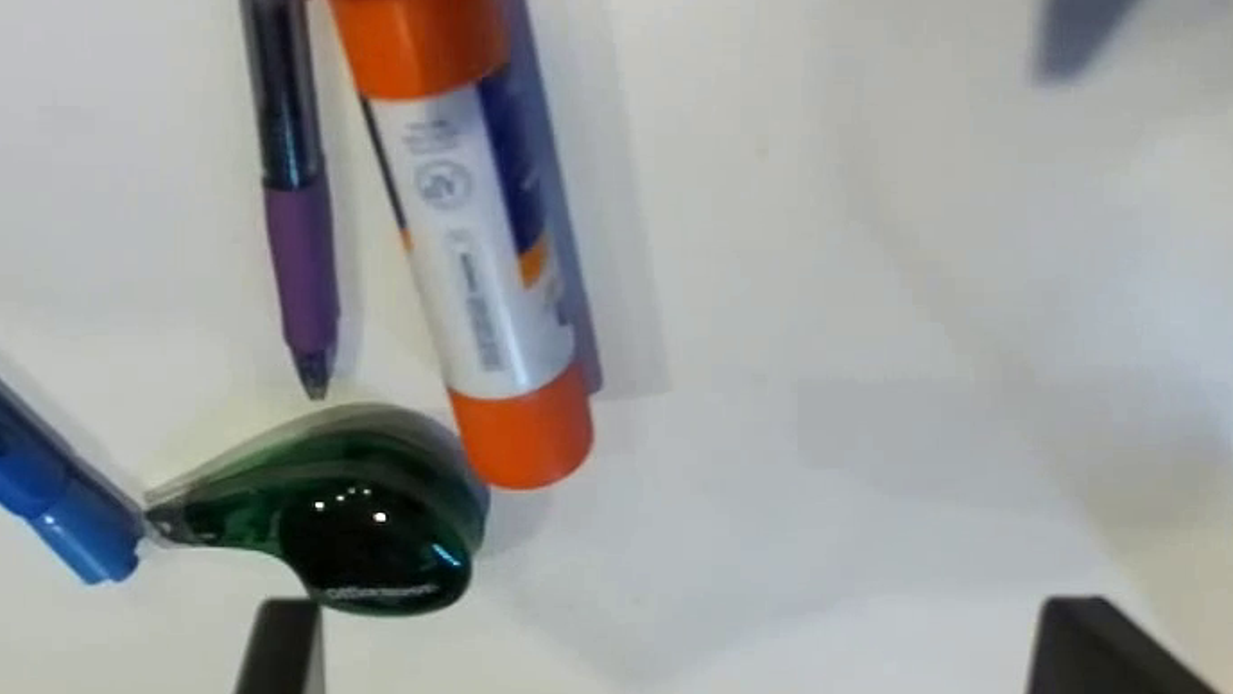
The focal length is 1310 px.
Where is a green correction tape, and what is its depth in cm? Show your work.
Pixel: (348, 495)
Edges: (230, 452), (475, 553)
Size in pixels = sqrt((475 - 230)^2 + (553 - 452)^2) = 265 px
Real size ≈ 6.1 cm
Distance = focal length * real size / size in pixels = 1310 * 6.1 / 265 = 30.2 cm
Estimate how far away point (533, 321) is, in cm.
24.1
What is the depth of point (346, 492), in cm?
29.4
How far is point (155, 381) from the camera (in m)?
0.308
